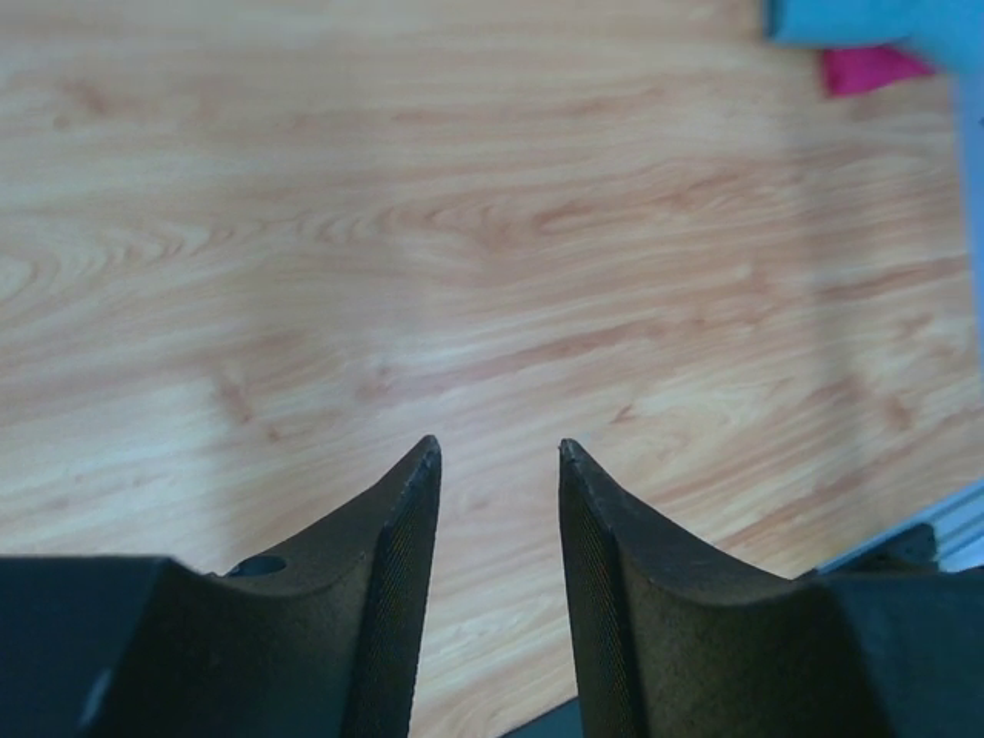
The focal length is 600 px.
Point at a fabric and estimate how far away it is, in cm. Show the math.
Pixel: (852, 69)
Edges: (876, 46), (879, 88)
Span in the image = sqrt((879 - 876)^2 + (88 - 46)^2) = 42 px
Actual span: about 3.8 cm
Depth = focal length * actual span / span in the image = 600 * 3.8 / 42 = 54.3 cm
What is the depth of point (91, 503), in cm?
32.8
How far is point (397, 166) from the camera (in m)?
0.398
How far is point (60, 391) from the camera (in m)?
0.322
